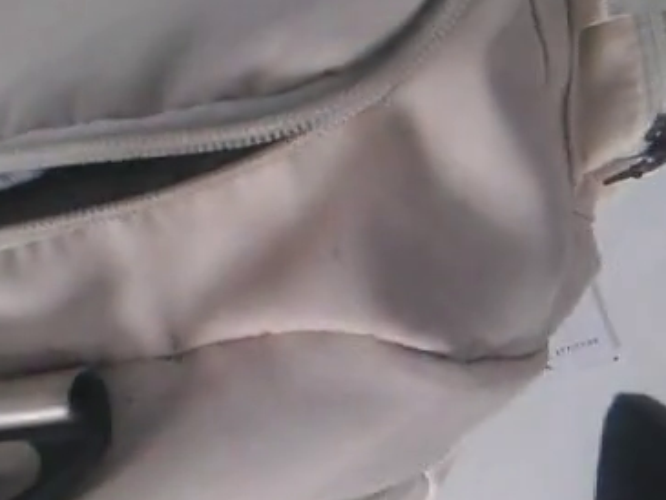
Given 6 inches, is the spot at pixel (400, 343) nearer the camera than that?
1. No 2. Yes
1
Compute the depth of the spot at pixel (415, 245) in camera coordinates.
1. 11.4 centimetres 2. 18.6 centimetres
2
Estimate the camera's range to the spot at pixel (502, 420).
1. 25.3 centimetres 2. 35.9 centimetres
2
